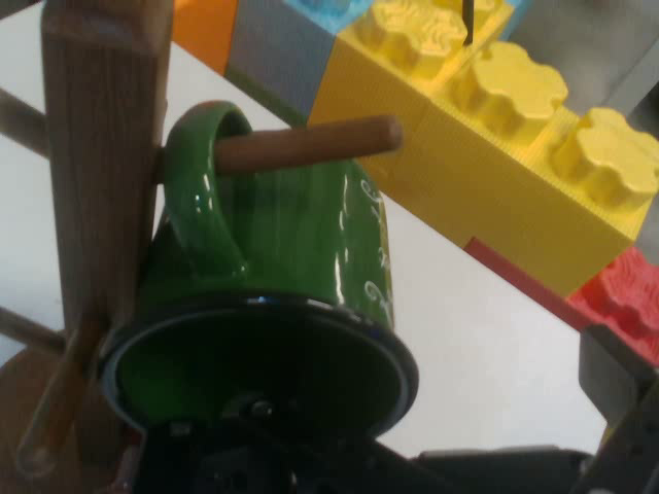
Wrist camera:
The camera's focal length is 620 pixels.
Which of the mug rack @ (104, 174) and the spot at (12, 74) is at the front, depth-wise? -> The mug rack @ (104, 174).
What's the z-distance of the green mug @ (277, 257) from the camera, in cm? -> About 16.7 centimetres.
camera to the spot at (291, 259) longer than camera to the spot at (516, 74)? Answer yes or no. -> No.
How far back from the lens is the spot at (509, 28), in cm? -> About 104.9 centimetres.
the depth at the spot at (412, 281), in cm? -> About 49.6 centimetres.
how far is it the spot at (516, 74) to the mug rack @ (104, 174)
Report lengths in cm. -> About 72.8 centimetres.
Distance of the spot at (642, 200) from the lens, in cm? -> About 77.1 centimetres.
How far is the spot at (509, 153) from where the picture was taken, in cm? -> About 78.2 centimetres.
